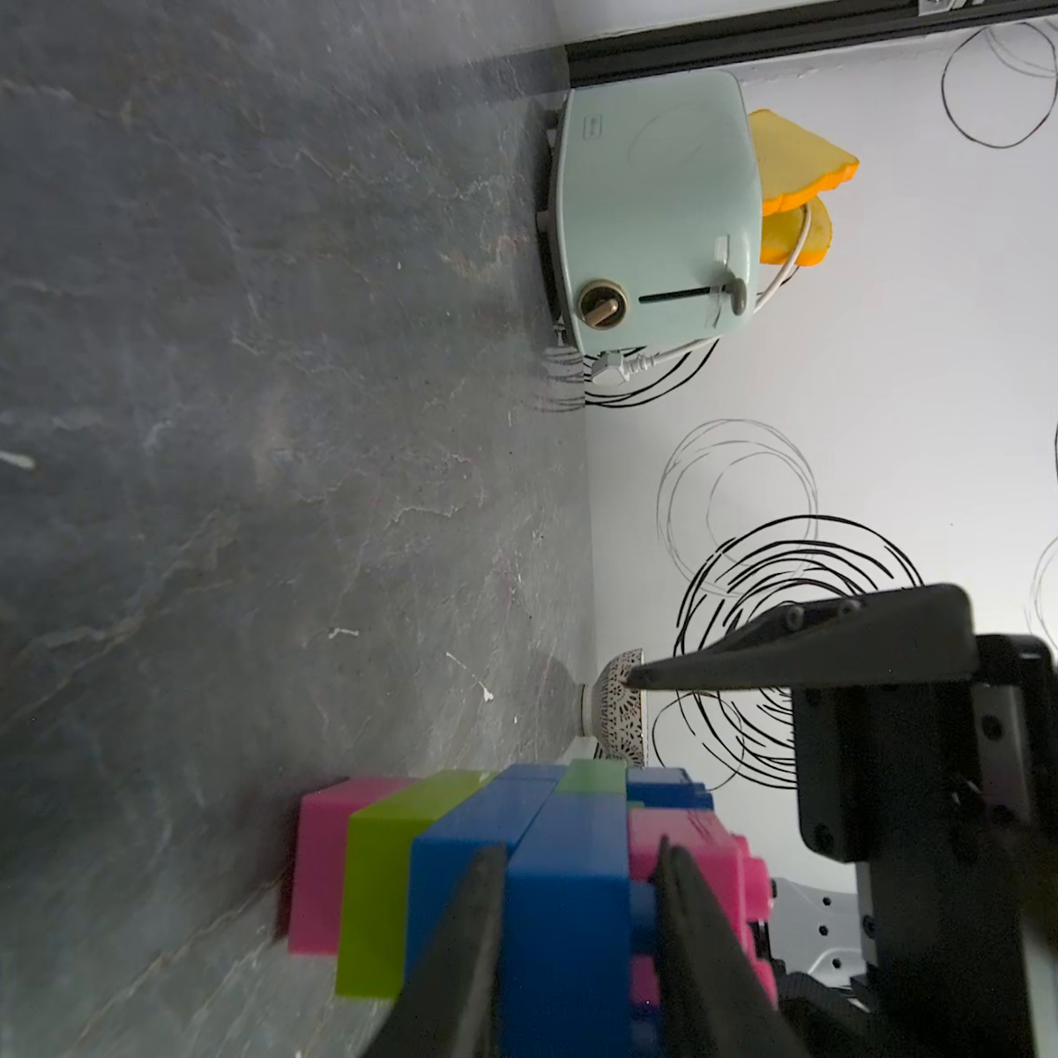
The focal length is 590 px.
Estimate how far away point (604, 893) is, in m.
0.080
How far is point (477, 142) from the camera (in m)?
0.304
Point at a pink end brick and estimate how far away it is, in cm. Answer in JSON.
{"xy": [320, 846], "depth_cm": 13.7}
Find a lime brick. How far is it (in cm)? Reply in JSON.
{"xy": [384, 828], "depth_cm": 11.6}
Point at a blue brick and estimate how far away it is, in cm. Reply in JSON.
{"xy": [567, 875], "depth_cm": 8.0}
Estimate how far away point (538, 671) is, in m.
0.400
